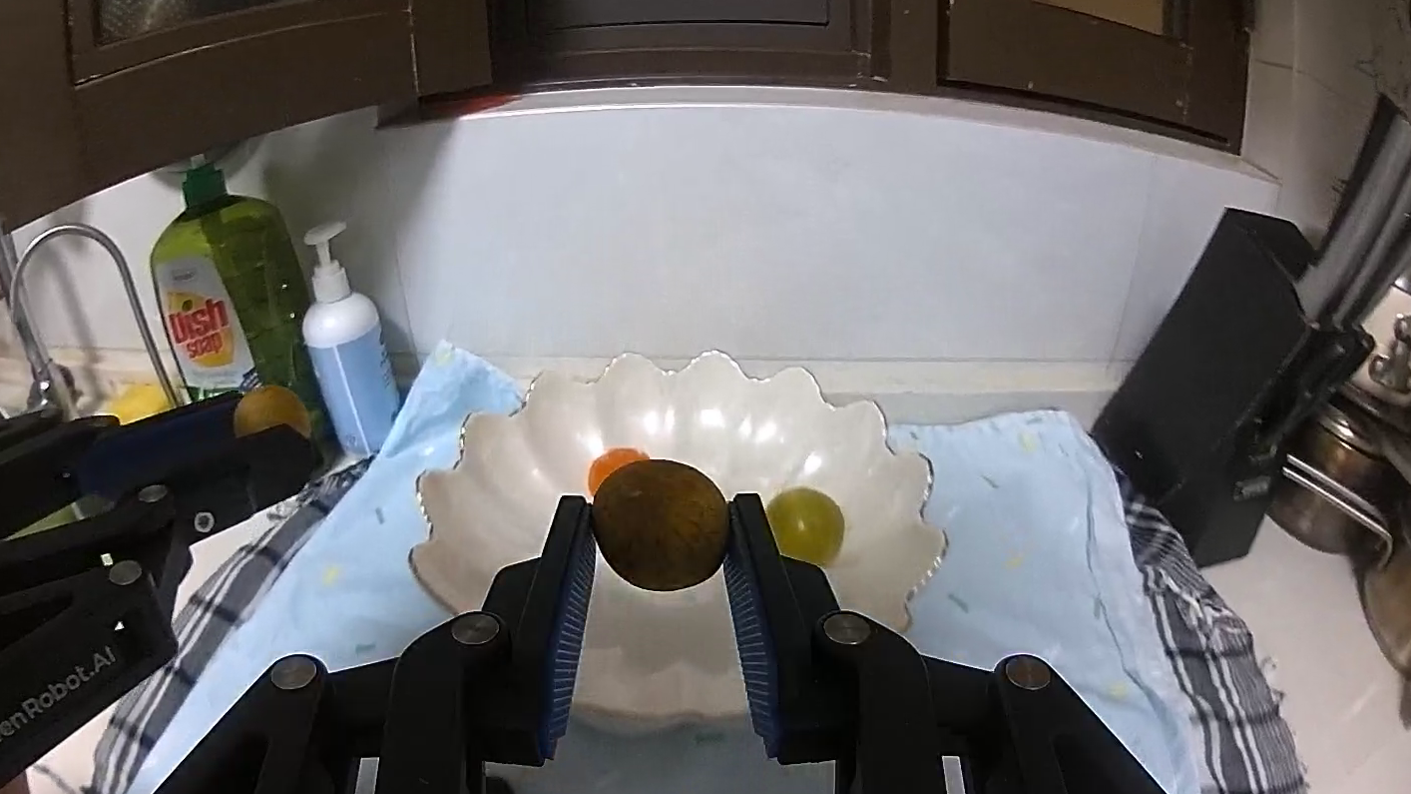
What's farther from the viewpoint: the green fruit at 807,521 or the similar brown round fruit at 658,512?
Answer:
green fruit
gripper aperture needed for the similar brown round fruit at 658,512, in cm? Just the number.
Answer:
2.5
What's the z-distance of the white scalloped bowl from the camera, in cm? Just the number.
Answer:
28.8
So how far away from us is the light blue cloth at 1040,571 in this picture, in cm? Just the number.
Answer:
31.4
